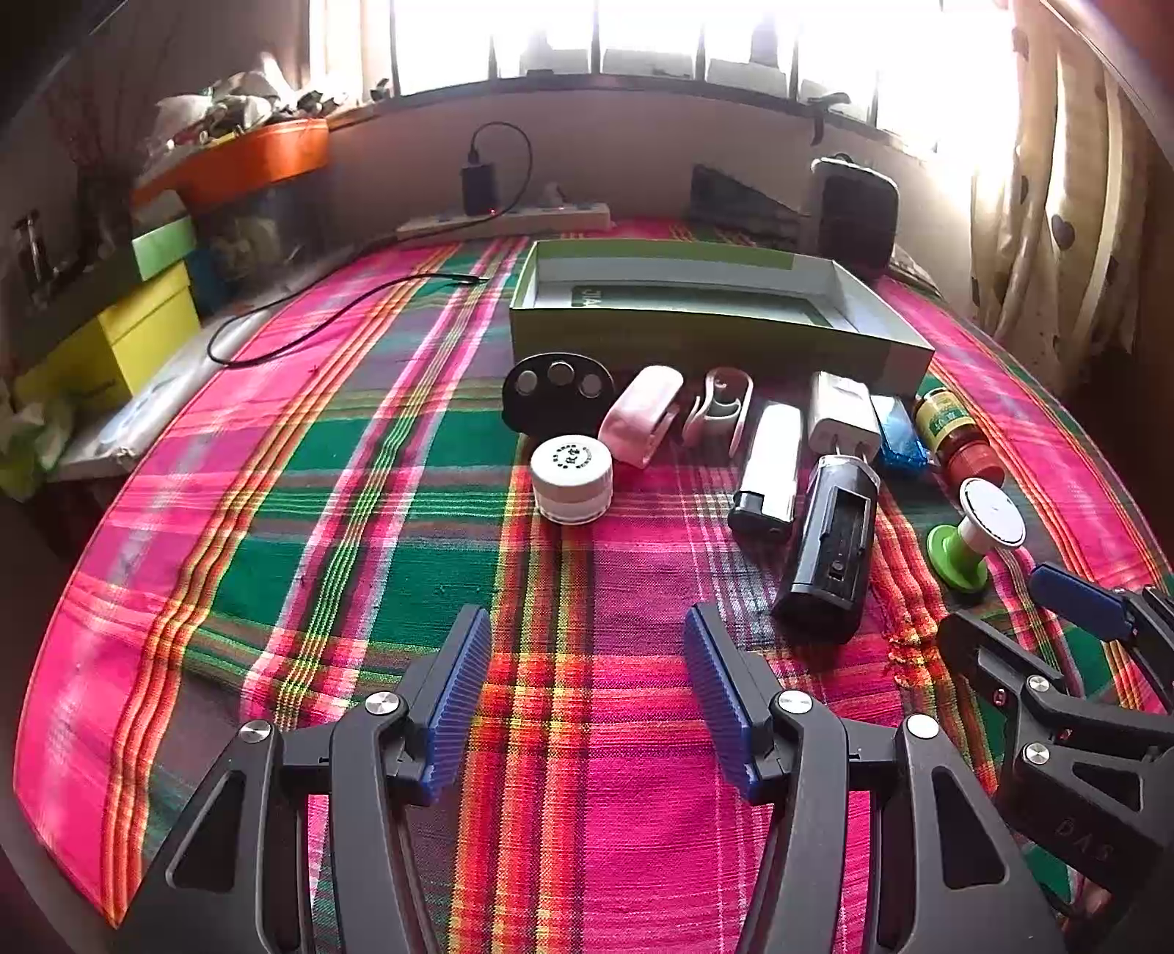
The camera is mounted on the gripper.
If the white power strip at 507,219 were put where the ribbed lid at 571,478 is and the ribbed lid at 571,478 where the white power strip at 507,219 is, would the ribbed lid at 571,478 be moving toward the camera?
no

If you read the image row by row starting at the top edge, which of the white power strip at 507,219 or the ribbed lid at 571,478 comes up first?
the white power strip

